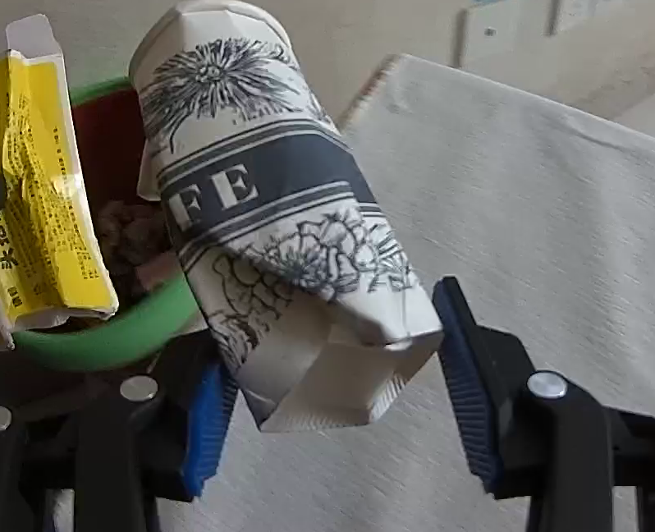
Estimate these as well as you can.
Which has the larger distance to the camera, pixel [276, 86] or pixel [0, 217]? pixel [0, 217]
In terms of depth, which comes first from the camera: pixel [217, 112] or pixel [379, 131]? pixel [217, 112]
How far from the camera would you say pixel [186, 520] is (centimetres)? ~23.4 cm
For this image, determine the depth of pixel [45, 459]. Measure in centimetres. ~7.1 cm
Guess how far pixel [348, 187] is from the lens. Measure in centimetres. ~9.4 cm
